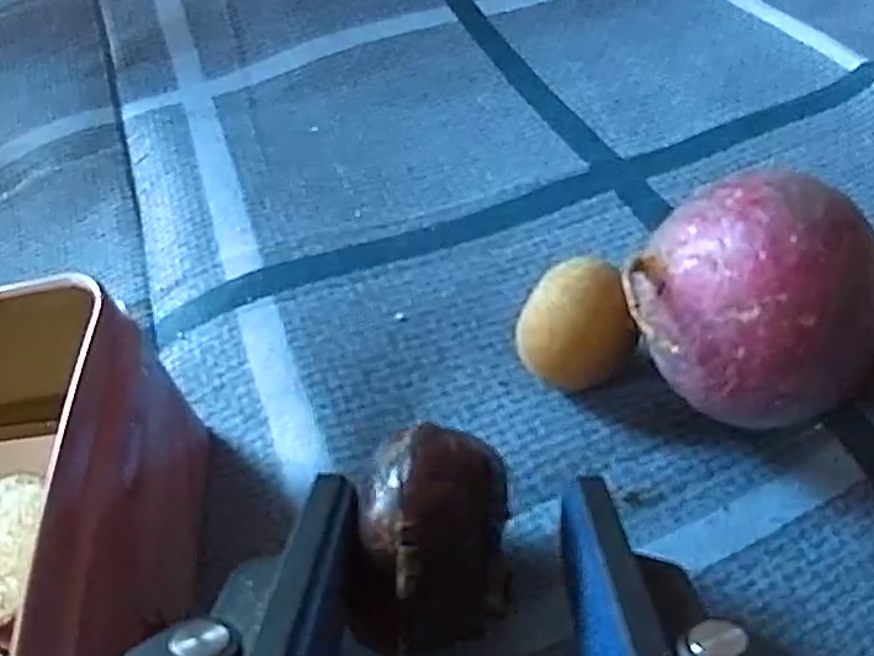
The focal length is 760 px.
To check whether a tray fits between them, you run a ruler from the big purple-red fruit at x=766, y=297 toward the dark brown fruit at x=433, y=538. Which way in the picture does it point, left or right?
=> left
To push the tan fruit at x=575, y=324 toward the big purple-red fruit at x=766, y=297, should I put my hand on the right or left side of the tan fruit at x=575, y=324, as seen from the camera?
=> left
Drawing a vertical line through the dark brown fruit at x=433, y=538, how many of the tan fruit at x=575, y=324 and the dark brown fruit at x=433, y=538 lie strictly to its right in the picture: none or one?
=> one
